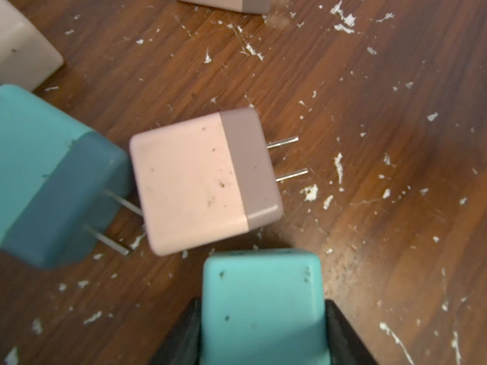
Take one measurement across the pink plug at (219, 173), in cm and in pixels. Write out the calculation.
True size ~ 3.9 cm
Edge pixels: (203, 116), (236, 234)
Apparent size = sqrt((236 - 203)**2 + (234 - 116)**2) = 123 px
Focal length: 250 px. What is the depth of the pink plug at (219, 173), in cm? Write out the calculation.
Depth = focal length * true size / apparent size = 250 * 3.9 / 123 = 7.9 cm
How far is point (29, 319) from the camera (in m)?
0.09
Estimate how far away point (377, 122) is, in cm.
12.6
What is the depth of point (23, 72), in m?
0.09
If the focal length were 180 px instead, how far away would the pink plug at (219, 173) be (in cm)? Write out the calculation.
Depth = focal length * true size / apparent size = 180 * 3.9 / 123 = 5.7 cm
